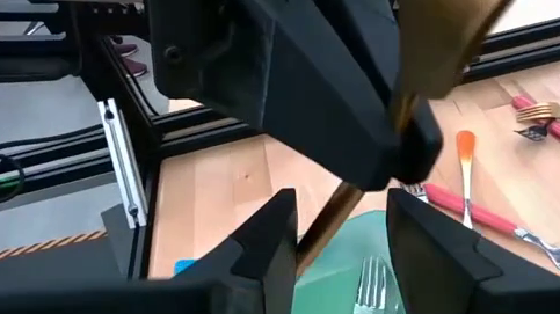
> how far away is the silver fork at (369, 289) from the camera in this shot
Looking through the camera, the silver fork at (369, 289) is about 13.1 in away.
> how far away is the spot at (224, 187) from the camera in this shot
Looking through the camera, the spot at (224, 187) is about 18.3 in away.
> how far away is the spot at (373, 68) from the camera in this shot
Looking through the camera, the spot at (373, 68) is about 2.9 in away.
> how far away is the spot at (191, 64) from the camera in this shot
Looking through the camera, the spot at (191, 64) is about 4.3 in away.
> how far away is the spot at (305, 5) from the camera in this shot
Looking through the camera, the spot at (305, 5) is about 3.1 in away.
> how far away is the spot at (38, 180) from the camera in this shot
Looking through the camera, the spot at (38, 180) is about 20.7 in away.
